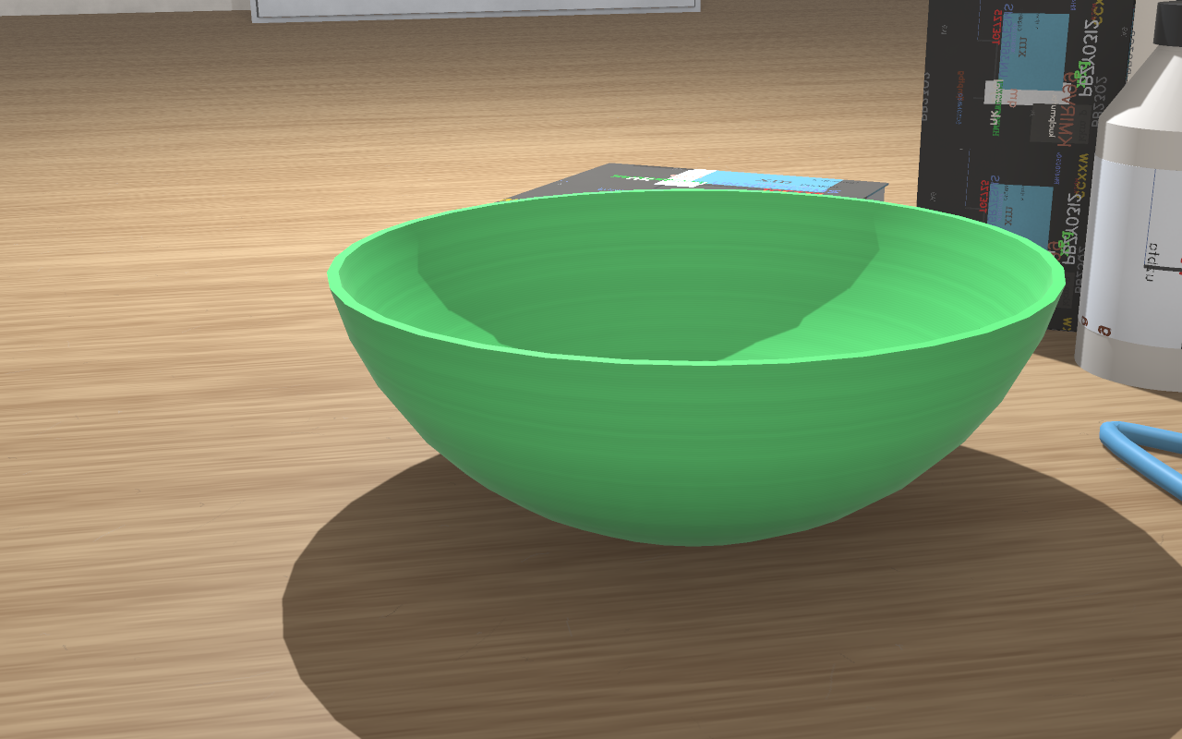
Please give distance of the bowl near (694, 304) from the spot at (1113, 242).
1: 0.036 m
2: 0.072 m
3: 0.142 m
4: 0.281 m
3
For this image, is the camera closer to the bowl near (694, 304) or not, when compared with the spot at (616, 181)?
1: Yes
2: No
1
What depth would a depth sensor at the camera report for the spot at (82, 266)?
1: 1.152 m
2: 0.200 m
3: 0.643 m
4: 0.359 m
3
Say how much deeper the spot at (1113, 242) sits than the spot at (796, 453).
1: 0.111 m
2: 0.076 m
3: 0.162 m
3
